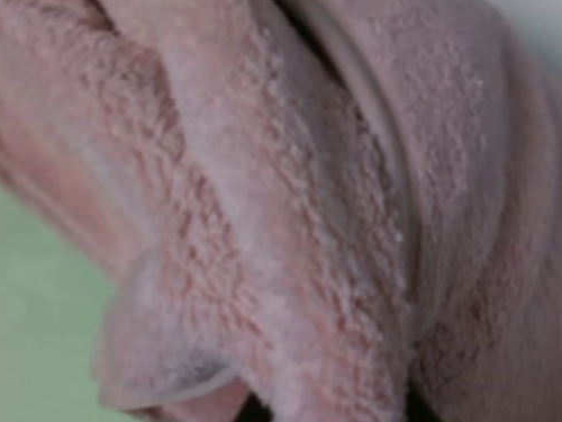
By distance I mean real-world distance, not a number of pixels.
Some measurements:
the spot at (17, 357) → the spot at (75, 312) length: 0.035 metres
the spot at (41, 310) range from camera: 0.321 metres
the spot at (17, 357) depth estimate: 0.323 metres
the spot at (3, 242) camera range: 0.323 metres
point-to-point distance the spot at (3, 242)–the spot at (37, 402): 0.076 metres
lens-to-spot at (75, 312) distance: 0.320 metres
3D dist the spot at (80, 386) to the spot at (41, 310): 0.040 metres
